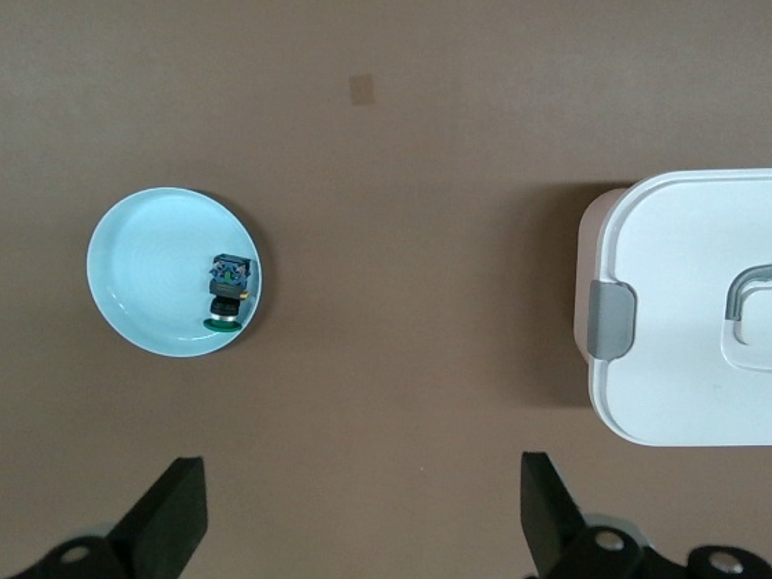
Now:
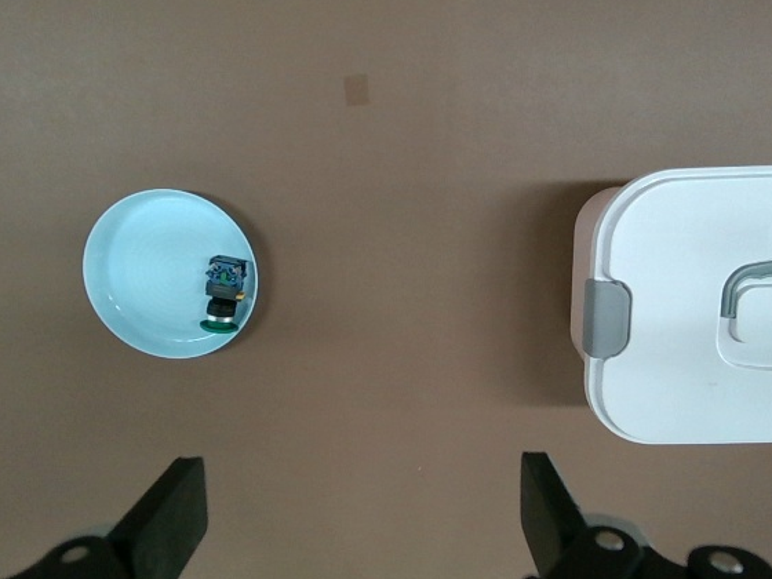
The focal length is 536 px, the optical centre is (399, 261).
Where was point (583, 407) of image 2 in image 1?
[587, 408]
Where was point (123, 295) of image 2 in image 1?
[126, 293]
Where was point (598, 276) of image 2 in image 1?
[604, 277]
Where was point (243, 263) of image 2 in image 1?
[247, 262]
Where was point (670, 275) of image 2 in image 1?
[675, 277]
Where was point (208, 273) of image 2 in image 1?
[212, 272]
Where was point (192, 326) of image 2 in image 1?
[195, 324]
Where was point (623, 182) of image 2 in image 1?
[629, 184]
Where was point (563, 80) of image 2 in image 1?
[568, 81]
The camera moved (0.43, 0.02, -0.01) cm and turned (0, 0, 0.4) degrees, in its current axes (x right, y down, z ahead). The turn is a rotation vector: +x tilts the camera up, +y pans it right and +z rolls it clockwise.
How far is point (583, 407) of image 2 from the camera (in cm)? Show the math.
Same point in image 1: (587, 408)
Lens distortion: small
Corrected for the turn = (587, 408) rotated by (0, 0, -0.4) degrees = (588, 407)
Disparity in x = 588 − 583 = 5 px, too small to triangulate
Depth ≈ 61.5 cm
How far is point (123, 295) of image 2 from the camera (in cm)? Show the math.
Same point in image 1: (126, 293)
Lens distortion: small
Corrected for the turn = (126, 293) rotated by (0, 0, -0.4) degrees = (126, 295)
Disparity in x = 126 − 123 = 3 px, too small to triangulate
Depth ≈ 58.4 cm
